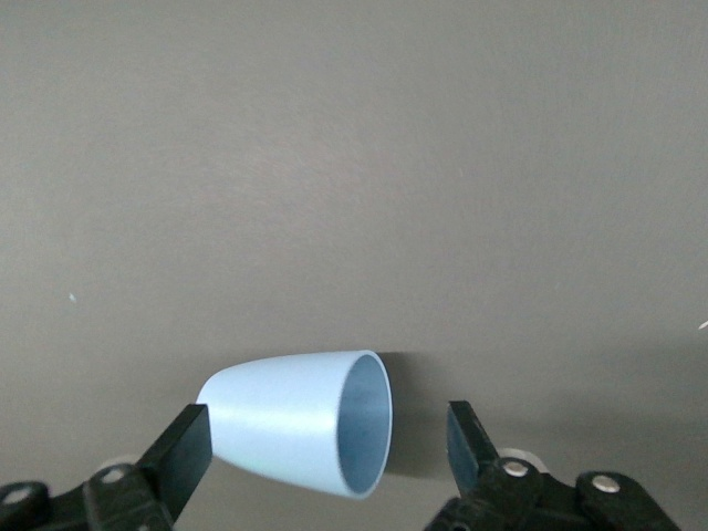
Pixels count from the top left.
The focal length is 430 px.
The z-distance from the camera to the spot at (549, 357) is 24.8 cm.
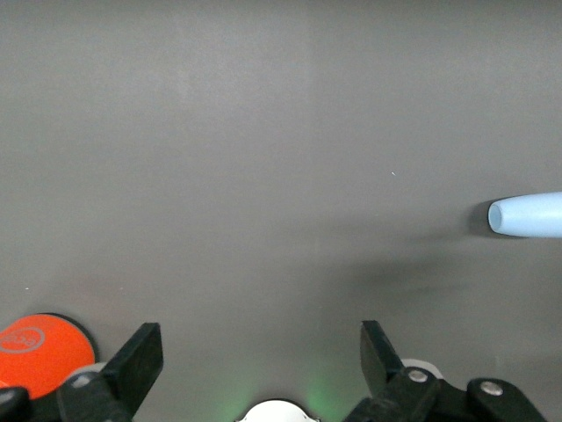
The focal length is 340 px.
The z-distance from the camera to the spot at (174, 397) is 70.8 cm.
